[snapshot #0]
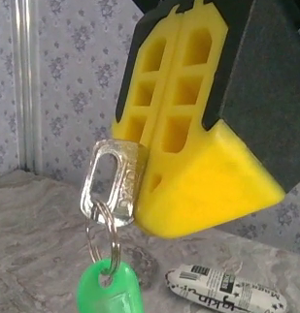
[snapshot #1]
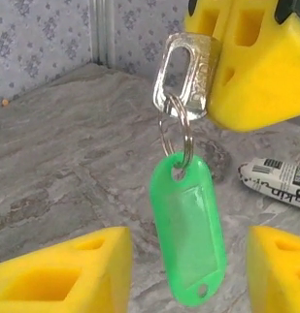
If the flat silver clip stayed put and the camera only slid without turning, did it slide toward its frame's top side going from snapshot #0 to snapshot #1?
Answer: no
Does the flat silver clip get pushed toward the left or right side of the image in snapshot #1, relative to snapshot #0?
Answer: right
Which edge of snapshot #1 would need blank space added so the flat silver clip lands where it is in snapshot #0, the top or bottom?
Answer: top
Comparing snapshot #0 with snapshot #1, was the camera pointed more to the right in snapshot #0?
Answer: yes
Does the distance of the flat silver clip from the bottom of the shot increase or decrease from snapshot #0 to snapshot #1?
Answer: increase
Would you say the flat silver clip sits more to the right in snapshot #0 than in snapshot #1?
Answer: no
